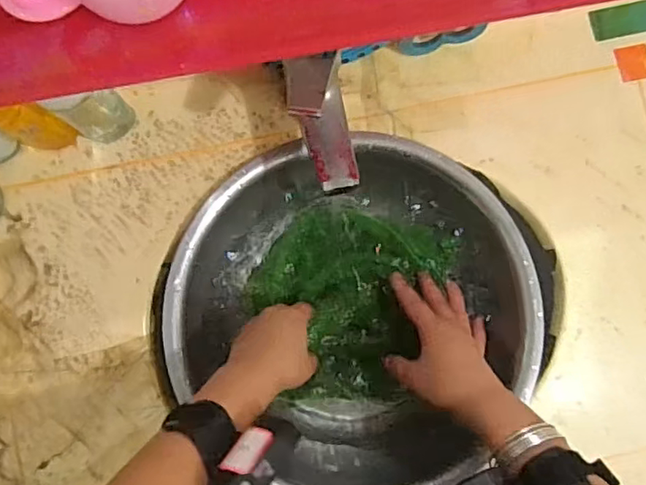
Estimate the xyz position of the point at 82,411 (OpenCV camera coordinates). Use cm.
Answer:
(-22.6, 15.8, 54.5)

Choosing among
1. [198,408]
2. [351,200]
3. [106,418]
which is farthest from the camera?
[351,200]

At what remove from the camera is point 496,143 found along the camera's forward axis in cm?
58.2

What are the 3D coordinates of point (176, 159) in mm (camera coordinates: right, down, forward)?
(-145, -82, 566)

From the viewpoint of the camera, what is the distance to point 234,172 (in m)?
0.56

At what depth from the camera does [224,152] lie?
0.57m

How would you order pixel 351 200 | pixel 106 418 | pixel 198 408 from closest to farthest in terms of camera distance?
pixel 198 408, pixel 106 418, pixel 351 200

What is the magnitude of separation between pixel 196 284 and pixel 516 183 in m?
0.34

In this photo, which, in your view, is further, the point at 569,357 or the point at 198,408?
the point at 569,357

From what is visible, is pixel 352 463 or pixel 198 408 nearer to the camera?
pixel 198 408

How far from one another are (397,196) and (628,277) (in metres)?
0.24

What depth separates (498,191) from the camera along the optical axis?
57.8cm

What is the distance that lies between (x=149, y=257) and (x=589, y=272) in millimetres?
435

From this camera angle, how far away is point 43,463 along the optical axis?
546 millimetres

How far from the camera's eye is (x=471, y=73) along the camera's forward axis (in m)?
0.58

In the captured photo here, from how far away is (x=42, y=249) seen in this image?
555 millimetres

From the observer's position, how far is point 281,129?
570mm

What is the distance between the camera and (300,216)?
61.5cm

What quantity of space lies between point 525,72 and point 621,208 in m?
0.17

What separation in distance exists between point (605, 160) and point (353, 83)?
10.64 inches

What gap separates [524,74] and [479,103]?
0.195 ft

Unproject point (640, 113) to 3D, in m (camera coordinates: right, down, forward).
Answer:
(0.329, -0.134, 0.591)
